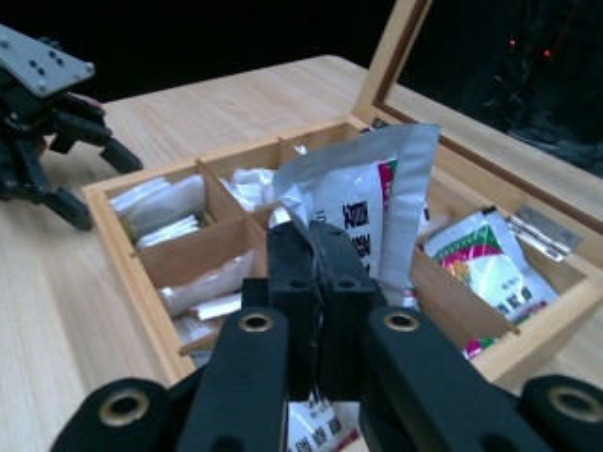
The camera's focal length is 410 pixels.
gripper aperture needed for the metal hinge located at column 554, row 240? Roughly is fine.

My estimate is 2 centimetres.

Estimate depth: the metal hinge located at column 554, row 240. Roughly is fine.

Roughly 24 centimetres.

